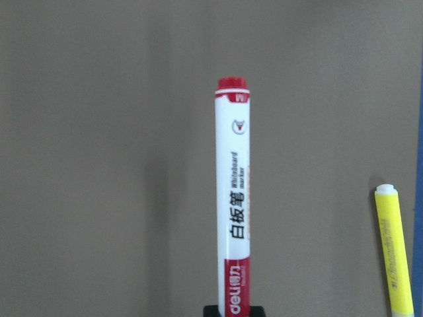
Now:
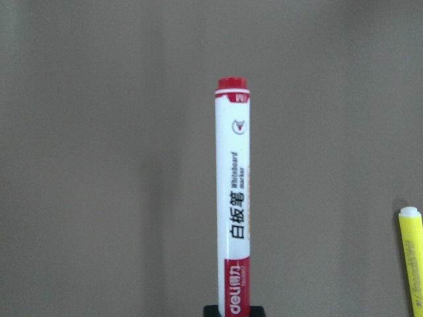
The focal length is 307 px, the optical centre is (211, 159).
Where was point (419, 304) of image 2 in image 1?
[394, 286]
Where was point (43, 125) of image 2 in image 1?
[3, 98]
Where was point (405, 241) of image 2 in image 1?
[381, 220]
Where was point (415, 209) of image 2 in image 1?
[391, 186]
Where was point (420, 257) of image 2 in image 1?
[396, 237]
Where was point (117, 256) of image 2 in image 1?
[81, 235]
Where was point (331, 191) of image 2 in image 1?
[305, 169]
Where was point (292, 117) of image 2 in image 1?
[265, 91]
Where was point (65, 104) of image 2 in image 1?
[26, 76]
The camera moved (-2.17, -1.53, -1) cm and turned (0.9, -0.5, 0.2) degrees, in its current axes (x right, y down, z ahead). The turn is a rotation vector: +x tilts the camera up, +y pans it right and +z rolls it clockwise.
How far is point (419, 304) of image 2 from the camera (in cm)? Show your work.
Match in image 1: (394, 286)
Lens distortion: small
With the camera's turn undone = (394, 286) rotated by (-0.9, 0.5, -0.2) degrees = (399, 292)
Shift in x = 399 - 419 = -20 px
Pixels from centre = 399 - 211 = 188 px
Depth = (focal length × move right - pixels from centre × move ahead) / shift = (307 × (-2.17) - 188 × (-1)) / (-20) = (-666.19 - (-188)) / (-20) = -478.19 / (-20) = 23.9 cm
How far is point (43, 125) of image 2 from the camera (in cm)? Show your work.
Match in image 1: (3, 98)
Lens distortion: small
With the camera's turn undone = (3, 98) rotated by (-0.9, 0.5, -0.2) degrees = (7, 104)
Shift in x = 7 - 43 = -36 px
Pixels from centre = 7 - 211 = -204 px
Depth = (focal length × move right - pixels from centre × move ahead) / shift = (307 × (-2.17) - (-204) × (-1)) / (-36) = (-666.19 - 204) / (-36) = -870.19 / (-36) = 24.2 cm
